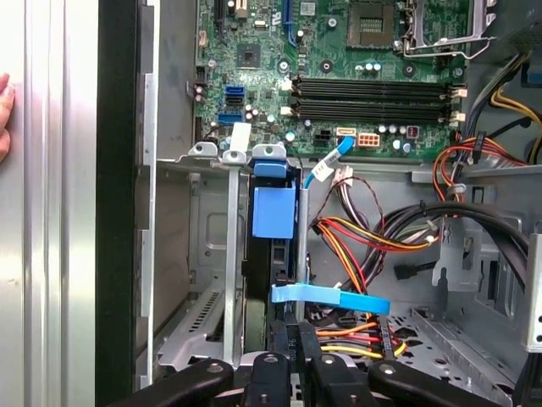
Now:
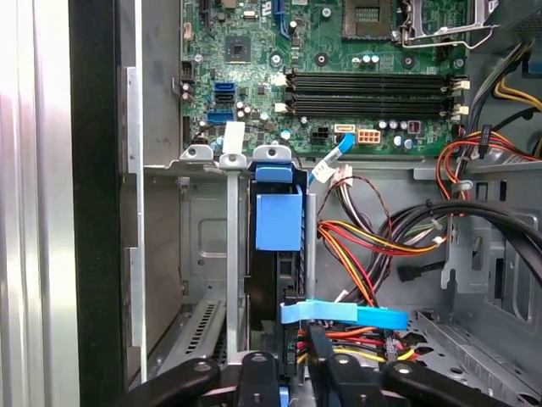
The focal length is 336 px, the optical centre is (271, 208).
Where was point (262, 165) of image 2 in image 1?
[260, 162]
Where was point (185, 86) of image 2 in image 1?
[199, 89]
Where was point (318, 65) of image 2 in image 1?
[323, 72]
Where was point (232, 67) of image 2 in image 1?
[242, 72]
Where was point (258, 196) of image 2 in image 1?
[256, 189]
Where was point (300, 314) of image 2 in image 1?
[289, 294]
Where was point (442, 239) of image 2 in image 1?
[434, 238]
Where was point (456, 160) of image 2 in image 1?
[452, 165]
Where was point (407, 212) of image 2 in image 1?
[402, 212]
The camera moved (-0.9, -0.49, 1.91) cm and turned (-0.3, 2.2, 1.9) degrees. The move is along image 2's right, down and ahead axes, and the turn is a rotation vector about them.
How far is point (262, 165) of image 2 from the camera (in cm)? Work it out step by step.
In image 1: (260, 162)
Lens distortion: small
With the camera's turn undone = (260, 162) rotated by (0.3, -2.2, -1.9) degrees = (245, 161)
Shift in x = 245 - 262 = -17 px
Pixels from centre = 245 - 271 = -26 px
Depth = (focal length · move right - pixels from centre · move ahead) / shift = (336 · (-0.9) - (-26) · 1.91) / (-17) = (-302.4 - (-49.66)) / (-17) = -252.74 / (-17) = 14.9 cm
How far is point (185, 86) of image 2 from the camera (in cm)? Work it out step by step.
In image 1: (199, 89)
Lens distortion: small
With the camera's turn undone = (199, 89) rotated by (0.3, -2.2, -1.9) degrees = (181, 89)
Shift in x = 181 - 185 = -4 px, too small to triangulate
Estimated depth ≈ 27.7 cm
